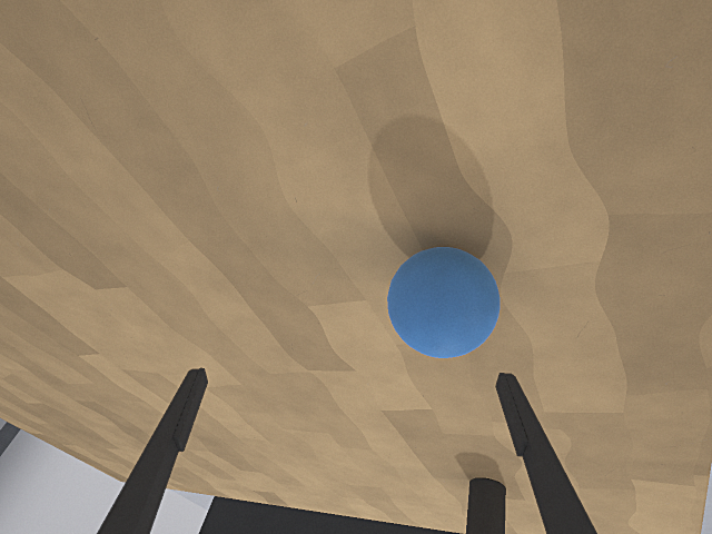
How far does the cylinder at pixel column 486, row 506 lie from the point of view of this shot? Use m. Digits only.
0.450
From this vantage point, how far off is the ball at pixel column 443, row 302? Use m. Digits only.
0.204
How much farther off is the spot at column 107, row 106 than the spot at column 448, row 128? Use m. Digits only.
0.036
